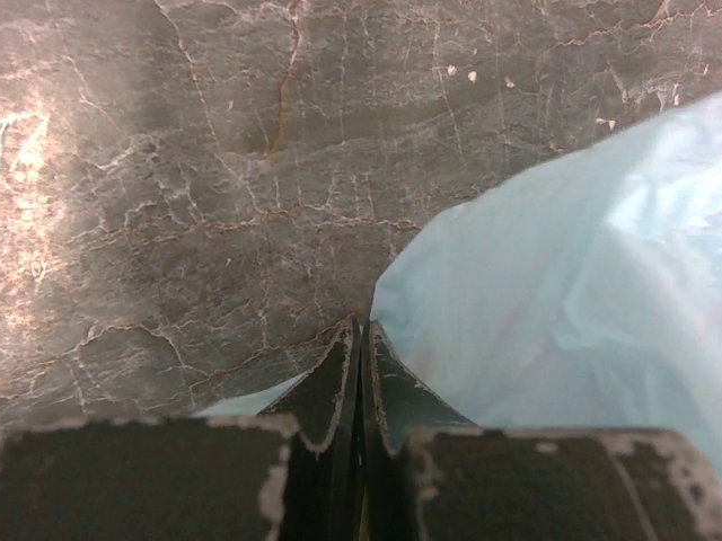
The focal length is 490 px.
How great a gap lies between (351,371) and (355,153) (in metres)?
0.06

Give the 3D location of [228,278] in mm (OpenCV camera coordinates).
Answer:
(-35, 2, 130)

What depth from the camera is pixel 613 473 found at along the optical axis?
3.1 centimetres

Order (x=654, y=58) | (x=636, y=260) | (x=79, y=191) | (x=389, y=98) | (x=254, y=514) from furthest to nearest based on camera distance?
(x=636, y=260), (x=654, y=58), (x=389, y=98), (x=79, y=191), (x=254, y=514)

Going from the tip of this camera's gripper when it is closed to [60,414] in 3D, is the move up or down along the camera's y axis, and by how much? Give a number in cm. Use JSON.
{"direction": "down", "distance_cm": 1.8}

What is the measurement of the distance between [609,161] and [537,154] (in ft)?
0.15

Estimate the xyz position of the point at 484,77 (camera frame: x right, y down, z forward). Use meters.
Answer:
(0.035, -0.055, 0.139)

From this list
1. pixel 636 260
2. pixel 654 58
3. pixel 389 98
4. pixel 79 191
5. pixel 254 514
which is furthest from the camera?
pixel 636 260

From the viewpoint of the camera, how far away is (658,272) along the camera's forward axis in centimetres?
19.2

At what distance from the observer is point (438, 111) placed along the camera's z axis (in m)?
0.14

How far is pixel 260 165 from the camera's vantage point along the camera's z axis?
123 mm

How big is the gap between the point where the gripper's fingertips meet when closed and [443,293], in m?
0.04

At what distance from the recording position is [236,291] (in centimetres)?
13.2

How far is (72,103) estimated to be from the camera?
10.3cm

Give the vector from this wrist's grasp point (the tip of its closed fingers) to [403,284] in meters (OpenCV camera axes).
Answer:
(0.014, -0.014, 0.008)

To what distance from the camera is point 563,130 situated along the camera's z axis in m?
0.16

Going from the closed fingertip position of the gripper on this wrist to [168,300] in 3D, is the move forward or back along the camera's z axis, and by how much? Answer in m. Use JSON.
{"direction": "back", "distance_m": 0.023}

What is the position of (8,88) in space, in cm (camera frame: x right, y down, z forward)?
(-7.0, -3.6, 9.8)

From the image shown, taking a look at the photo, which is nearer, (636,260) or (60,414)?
(60,414)

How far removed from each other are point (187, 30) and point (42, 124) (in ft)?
0.12

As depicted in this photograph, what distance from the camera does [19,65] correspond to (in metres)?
0.10

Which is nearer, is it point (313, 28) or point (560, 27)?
point (313, 28)

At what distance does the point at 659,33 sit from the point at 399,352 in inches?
5.40

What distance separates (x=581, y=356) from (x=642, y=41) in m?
0.11

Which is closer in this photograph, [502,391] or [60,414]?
[60,414]

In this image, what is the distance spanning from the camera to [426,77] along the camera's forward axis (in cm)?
13.2

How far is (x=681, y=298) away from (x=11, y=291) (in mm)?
227
